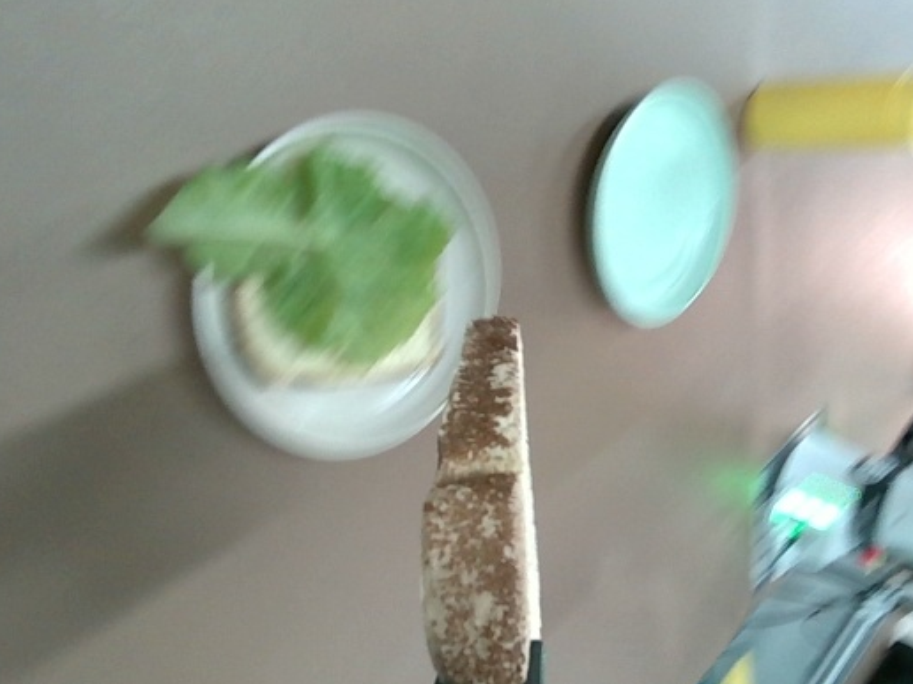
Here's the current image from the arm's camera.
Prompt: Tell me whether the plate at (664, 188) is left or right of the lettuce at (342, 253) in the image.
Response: right

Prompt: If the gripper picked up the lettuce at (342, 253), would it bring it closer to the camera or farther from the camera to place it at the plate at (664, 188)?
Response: farther

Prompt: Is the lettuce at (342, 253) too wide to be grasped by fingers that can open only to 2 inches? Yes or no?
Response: yes

